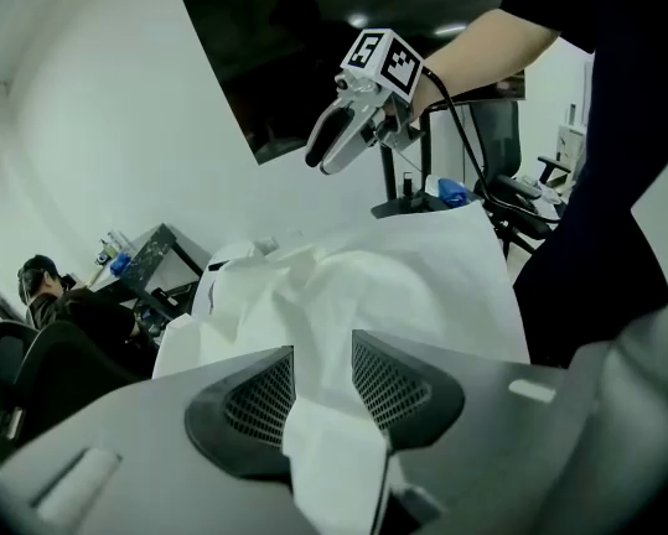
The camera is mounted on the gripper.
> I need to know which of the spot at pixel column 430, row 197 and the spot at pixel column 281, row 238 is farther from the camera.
the spot at pixel column 281, row 238
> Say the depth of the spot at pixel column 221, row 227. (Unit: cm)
104.9 centimeters
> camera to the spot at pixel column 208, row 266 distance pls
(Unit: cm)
103.7 centimeters
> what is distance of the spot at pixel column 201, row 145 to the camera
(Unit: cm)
68.8 centimeters
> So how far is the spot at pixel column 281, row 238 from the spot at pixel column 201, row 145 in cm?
72.6 centimeters
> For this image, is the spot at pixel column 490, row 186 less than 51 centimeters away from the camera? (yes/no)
no
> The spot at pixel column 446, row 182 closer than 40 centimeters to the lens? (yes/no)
no
